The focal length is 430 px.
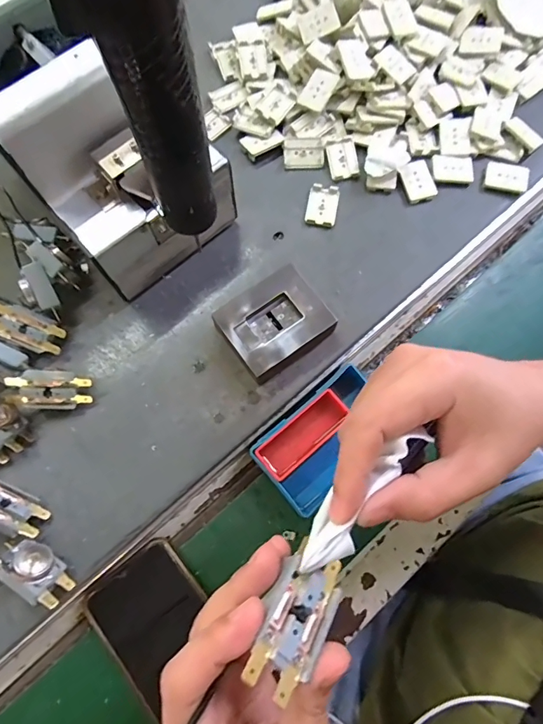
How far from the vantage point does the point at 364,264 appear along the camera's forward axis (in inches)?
15.38

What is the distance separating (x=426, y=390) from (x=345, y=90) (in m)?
0.354

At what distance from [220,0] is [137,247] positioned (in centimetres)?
34.0

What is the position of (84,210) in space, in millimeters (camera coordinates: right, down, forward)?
(-139, -113, 324)

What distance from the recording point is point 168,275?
0.389 metres

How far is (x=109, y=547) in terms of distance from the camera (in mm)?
327

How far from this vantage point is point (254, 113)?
413 mm

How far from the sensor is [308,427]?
1.179ft

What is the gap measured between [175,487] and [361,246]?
0.263 metres

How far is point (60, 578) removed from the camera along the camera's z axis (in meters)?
0.310

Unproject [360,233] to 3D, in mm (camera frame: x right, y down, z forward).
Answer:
(82, -118, 398)

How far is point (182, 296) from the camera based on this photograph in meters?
0.383

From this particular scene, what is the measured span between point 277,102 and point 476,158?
197 mm

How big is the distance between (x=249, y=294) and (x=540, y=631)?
32.4cm

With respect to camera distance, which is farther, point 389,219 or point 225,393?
point 389,219

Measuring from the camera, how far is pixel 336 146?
412mm

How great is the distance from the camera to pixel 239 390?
0.360 meters

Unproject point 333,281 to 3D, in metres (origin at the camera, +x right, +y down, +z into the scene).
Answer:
(0.055, -0.072, 0.387)

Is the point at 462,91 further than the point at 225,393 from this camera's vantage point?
Yes

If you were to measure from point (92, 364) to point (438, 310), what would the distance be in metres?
0.326

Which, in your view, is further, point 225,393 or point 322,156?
point 322,156
